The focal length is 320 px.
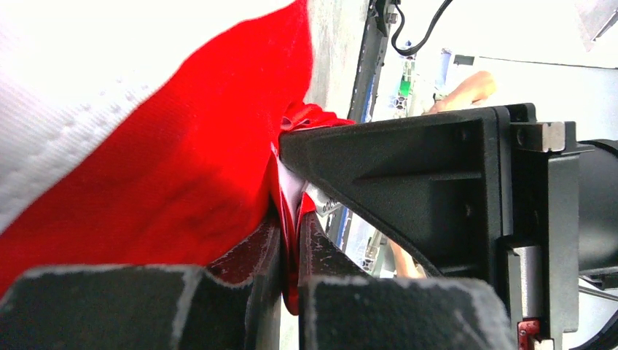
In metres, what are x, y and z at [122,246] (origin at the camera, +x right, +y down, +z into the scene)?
(-0.046, 0.017, 0.077)

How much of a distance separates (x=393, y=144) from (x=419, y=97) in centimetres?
99.9

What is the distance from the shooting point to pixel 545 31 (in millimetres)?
2066

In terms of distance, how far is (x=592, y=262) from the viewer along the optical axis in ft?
0.391

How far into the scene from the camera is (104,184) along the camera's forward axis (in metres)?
0.069

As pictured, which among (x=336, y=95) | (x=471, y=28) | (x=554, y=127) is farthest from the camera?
(x=471, y=28)

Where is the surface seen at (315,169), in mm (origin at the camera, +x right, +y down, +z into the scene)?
(3, -3, 134)

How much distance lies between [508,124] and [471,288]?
102mm

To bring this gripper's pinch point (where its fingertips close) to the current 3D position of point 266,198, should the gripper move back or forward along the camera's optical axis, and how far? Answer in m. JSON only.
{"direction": "back", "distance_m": 0.026}

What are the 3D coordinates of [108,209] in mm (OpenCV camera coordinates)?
(-46, 7, 72)

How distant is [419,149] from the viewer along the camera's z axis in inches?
5.04

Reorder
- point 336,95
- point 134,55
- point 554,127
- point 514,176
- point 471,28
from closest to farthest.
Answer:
point 134,55 → point 554,127 → point 514,176 → point 336,95 → point 471,28

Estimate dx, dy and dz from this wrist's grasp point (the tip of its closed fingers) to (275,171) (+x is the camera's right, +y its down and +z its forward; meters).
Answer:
(-0.007, -0.020, -0.024)

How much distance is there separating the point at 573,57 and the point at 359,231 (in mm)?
2514

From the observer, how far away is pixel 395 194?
0.432 ft

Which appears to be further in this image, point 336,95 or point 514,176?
point 336,95

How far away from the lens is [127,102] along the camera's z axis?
0.226ft

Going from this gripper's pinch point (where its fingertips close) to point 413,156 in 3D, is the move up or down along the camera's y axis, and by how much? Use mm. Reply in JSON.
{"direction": "up", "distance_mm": 26}

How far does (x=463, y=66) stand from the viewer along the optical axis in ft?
7.637

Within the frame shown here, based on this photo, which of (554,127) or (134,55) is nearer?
(134,55)

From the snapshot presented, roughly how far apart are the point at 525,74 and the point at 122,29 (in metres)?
2.804

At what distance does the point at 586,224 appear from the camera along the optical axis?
0.116 m

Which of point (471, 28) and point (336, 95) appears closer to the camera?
point (336, 95)

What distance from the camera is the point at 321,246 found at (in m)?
0.095

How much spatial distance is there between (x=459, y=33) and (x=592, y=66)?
0.922m

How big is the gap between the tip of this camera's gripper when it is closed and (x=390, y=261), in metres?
0.988

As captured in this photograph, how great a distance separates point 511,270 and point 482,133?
0.051 meters
